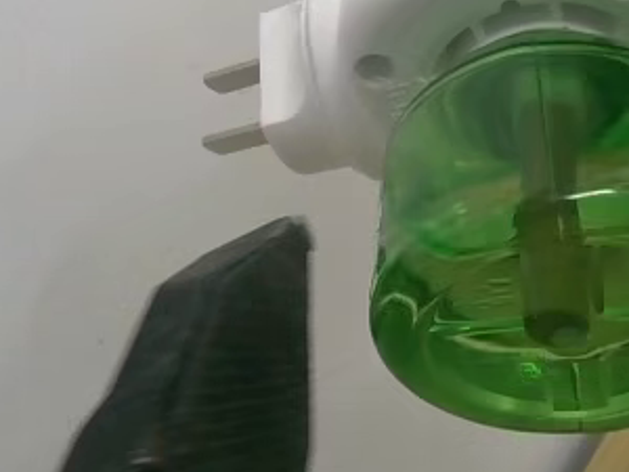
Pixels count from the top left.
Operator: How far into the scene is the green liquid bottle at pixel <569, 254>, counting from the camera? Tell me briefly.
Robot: The green liquid bottle at pixel <569, 254> sits about 93 millimeters away.
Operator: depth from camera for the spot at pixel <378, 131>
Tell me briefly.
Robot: Roughly 114 millimeters.
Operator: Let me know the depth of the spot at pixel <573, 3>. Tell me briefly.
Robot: It's roughly 96 millimeters from the lens.
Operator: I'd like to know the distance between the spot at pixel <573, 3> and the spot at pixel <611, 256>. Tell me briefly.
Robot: Somewhere around 31 millimeters.
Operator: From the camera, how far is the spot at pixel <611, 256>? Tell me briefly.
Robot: Roughly 93 millimeters.
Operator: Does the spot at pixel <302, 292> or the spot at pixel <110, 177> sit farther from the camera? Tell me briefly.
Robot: Farther: the spot at pixel <110, 177>
